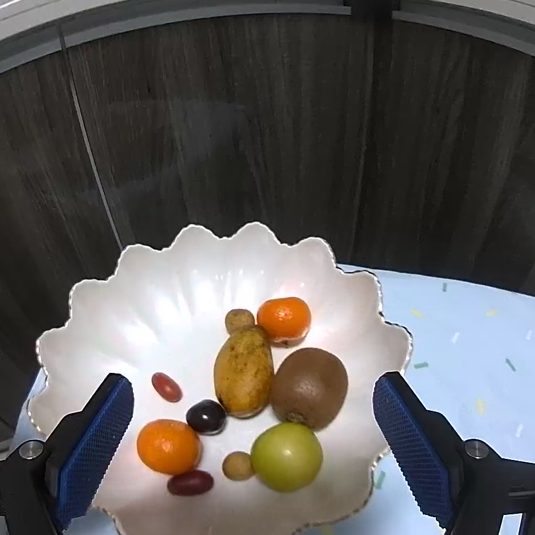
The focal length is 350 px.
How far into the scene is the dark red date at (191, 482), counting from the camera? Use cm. 21.2 cm
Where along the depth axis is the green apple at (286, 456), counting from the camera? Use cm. 19.9 cm
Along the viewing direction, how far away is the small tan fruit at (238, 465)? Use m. 0.220 m
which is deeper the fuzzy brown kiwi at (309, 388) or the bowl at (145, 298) The bowl
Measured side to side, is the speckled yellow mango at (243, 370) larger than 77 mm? No
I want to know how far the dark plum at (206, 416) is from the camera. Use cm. 24.2 cm
